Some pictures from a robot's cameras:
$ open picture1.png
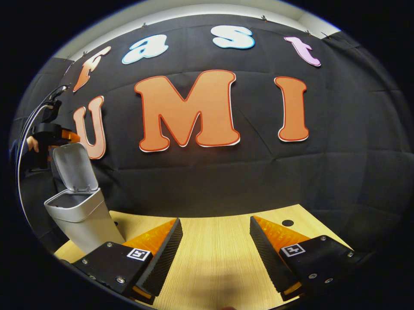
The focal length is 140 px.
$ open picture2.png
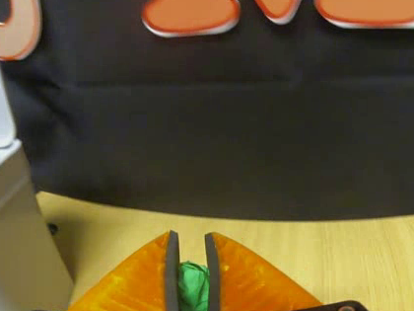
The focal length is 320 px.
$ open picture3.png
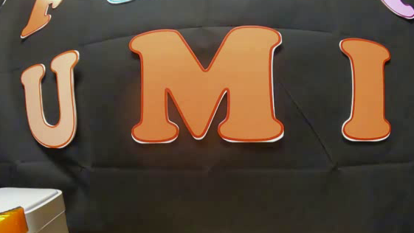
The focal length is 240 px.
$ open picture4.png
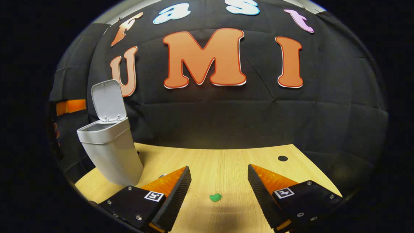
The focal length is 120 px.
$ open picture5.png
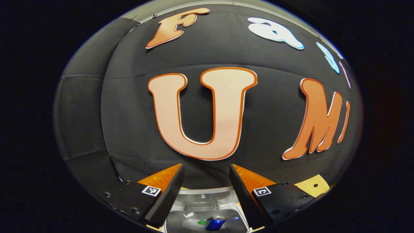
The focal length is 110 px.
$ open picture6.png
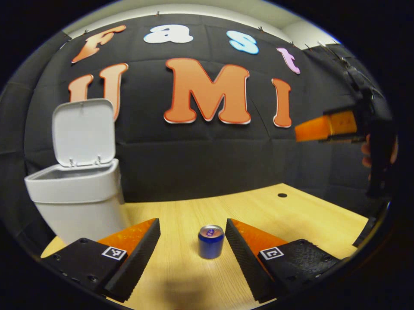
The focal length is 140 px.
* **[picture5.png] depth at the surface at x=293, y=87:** 21.6 centimetres
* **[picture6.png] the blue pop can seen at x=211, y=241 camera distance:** 25.9 centimetres
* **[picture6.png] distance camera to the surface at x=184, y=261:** 28.2 centimetres
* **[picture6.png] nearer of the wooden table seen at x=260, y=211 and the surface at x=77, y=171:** The surface at x=77, y=171
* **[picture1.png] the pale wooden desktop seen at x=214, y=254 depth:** 35.6 centimetres
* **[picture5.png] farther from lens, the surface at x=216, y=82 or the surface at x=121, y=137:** The surface at x=121, y=137
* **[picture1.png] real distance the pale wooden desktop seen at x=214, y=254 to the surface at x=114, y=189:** 56.9 centimetres
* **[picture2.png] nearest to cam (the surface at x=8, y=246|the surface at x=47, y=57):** The surface at x=8, y=246
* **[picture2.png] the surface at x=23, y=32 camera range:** 43.4 centimetres
